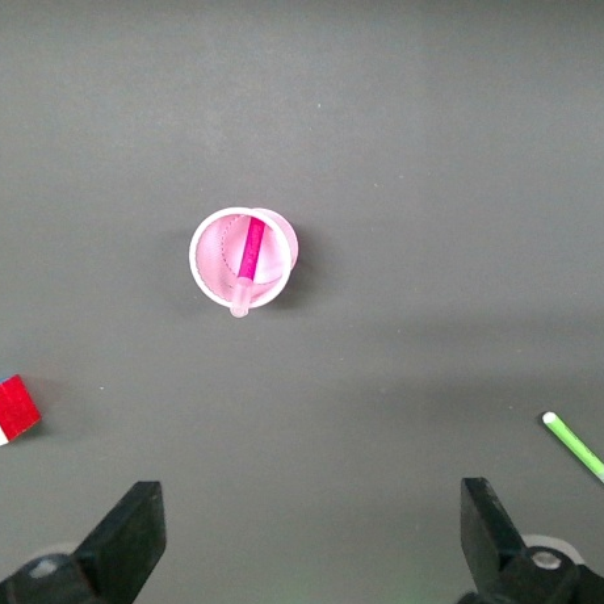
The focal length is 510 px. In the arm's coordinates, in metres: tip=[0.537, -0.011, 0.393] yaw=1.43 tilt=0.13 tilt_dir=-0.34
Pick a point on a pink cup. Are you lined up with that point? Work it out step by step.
Pink cup: at (218, 242)
Where the gripper would land: (346, 300)
Gap right in the image ~ -0.126 m
Gap up in the image ~ 0.068 m
Image right, in the arm's axes = (cos(yaw), sin(yaw)) = (cos(1.43), sin(1.43)) = (0.140, 0.990)
Image up, in the arm's axes = (-sin(yaw), cos(yaw)) = (-0.990, 0.140)
Move = gap right * image right + gap up * image up = -0.126 * (0.140, 0.990) + 0.068 * (-0.990, 0.140) = (-0.085, -0.115) m
Goal = tip + move = (0.537, -0.011) + (-0.085, -0.115) = (0.452, -0.126) m
Length of the move = sqrt((-0.085)**2 + (-0.115)**2) = 0.143 m
Lined up (within 0.02 m)? 0.143 >= 0.02, so no
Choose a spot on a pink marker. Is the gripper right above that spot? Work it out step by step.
Pink marker: at (242, 294)
Where the gripper would land: (346, 300)
Gap right in the image ~ -0.089 m
Gap up in the image ~ 0.025 m
Image right, in the arm's axes = (cos(yaw), sin(yaw)) = (cos(1.43), sin(1.43)) = (0.140, 0.990)
Image up, in the arm's axes = (-sin(yaw), cos(yaw)) = (-0.990, 0.140)
Move = gap right * image right + gap up * image up = -0.089 * (0.140, 0.990) + 0.025 * (-0.990, 0.140) = (-0.037, -0.085) m
Goal = tip + move = (0.537, -0.011) + (-0.037, -0.085) = (0.500, -0.096) m
Length of the move = sqrt((-0.037)**2 + (-0.085)**2) = 0.093 m
Lined up (within 0.02 m)? 0.093 >= 0.02, so no
